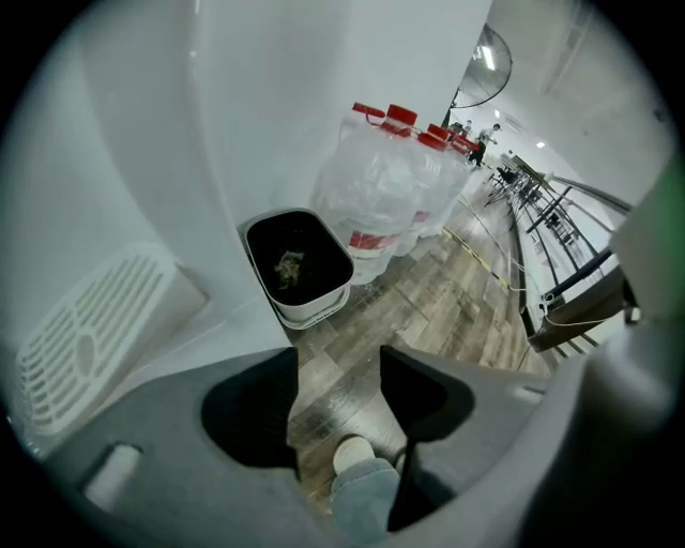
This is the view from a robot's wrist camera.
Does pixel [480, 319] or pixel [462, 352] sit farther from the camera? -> That would be pixel [480, 319].
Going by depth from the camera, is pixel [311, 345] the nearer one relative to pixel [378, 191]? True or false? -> False
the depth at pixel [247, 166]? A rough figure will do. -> 11 inches from the camera.
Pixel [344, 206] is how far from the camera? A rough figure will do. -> Estimated at 13 inches.
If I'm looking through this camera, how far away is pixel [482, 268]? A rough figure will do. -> It's 32 inches away.
